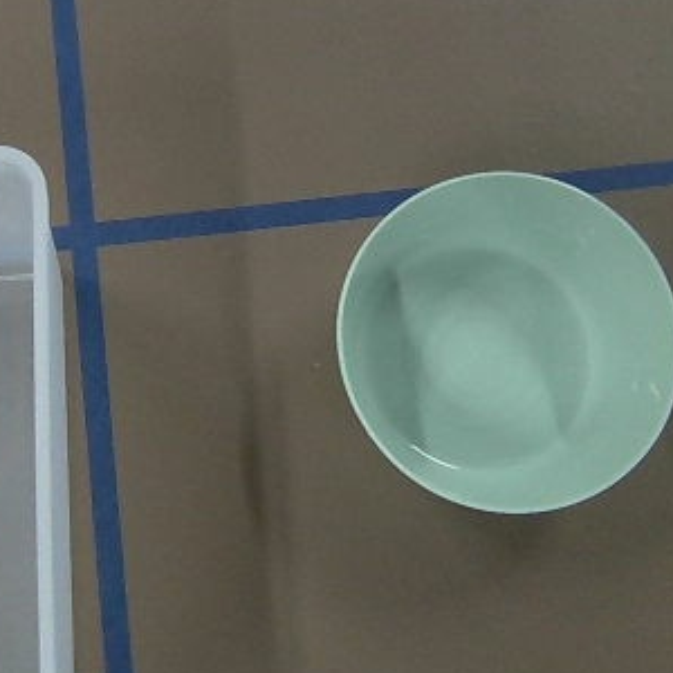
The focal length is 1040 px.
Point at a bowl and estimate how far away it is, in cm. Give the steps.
Pixel: (510, 326)
Edge pixels: (509, 173), (509, 512)
Size in pixels = 512 - 173 = 339 px
Real size ≈ 11.8 cm
Distance = focal length × real size / size in pixels = 1040 × 11.8 / 339 = 36.2 cm
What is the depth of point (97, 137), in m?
0.408
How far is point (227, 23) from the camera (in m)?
0.418
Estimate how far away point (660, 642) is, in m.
0.381
